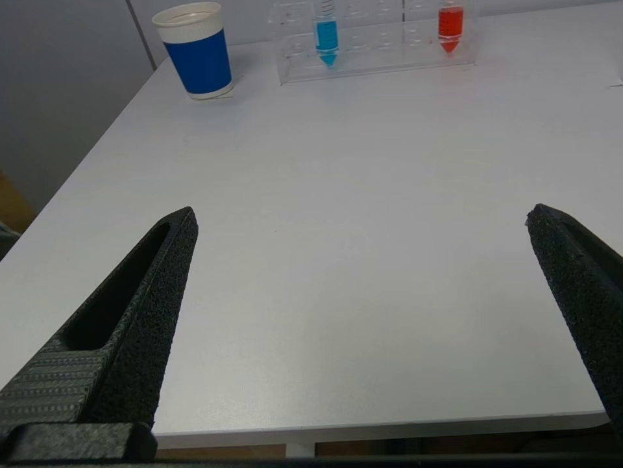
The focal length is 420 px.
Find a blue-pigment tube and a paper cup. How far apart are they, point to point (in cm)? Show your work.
Blue-pigment tube: pixel (326, 31), depth ≈ 49.3 cm
Paper cup: pixel (190, 23), depth ≈ 44.2 cm
Offset across the image ≈ 14.4 cm
Depth offset = 49.3 − 44.2 = 5.1 cm
Total distance = √(offset across the image² + depth offset²) = √(14.4² + 5.1²) = 15.3 cm
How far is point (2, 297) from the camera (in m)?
0.300
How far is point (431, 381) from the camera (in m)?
0.217
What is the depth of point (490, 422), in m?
0.199
